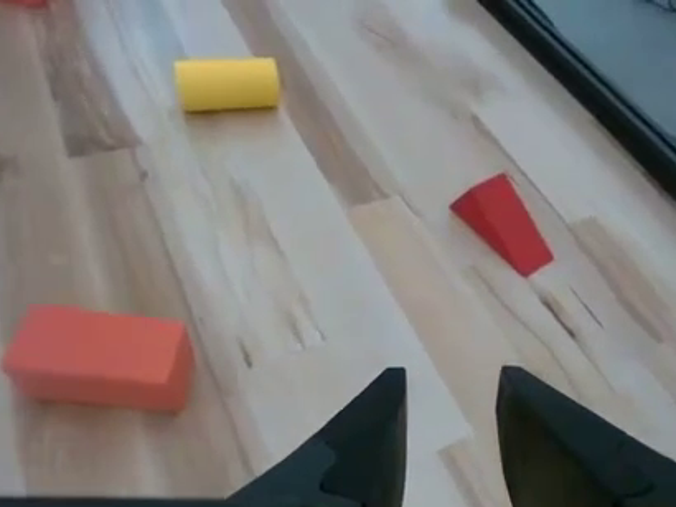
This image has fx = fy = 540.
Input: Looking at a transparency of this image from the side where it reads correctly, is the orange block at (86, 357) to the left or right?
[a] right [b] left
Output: b
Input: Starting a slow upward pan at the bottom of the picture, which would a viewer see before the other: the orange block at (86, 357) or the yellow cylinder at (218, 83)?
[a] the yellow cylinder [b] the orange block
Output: b
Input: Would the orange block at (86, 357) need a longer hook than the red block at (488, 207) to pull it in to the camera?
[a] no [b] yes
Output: a
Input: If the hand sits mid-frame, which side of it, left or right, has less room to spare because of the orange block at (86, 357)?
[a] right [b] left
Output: b
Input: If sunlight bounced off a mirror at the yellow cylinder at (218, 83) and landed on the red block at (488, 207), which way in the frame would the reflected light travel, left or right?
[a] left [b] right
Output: b
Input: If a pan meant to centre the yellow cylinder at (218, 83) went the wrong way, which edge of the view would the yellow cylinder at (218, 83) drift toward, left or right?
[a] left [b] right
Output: a
